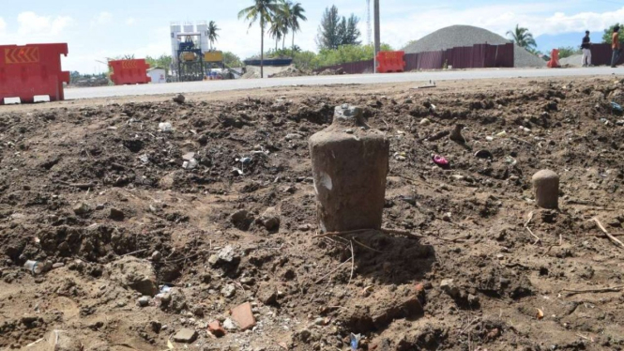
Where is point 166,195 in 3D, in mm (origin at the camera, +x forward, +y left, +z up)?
(5715, 1302, -181)

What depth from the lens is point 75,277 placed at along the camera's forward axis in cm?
438

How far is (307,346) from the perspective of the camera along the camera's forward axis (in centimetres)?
377

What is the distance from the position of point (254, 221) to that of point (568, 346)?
8.68 feet

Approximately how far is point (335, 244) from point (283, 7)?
41494 mm

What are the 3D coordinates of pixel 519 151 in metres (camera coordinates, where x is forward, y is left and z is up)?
(7.57, -2.46, 0.28)

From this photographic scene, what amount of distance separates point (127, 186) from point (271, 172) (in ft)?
4.63

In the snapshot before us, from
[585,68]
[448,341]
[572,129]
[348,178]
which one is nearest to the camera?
[448,341]

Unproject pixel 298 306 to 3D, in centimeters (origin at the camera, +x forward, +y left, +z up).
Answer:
(416, 9, -85)

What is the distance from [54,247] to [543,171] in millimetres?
4222

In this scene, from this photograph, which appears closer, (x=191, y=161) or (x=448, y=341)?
(x=448, y=341)

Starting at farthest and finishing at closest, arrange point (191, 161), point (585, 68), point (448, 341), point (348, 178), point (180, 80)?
1. point (180, 80)
2. point (585, 68)
3. point (191, 161)
4. point (348, 178)
5. point (448, 341)

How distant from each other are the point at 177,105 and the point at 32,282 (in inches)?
143

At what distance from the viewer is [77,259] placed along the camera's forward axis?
458 centimetres

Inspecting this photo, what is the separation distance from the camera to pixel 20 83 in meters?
9.97

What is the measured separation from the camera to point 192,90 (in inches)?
452

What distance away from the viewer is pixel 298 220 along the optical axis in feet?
17.3

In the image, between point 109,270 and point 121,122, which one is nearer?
point 109,270

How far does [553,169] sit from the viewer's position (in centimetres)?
742

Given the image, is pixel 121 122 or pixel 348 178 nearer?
pixel 348 178

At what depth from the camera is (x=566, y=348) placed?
3.57m

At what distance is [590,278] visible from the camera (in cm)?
446

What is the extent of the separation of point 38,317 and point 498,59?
26635 mm
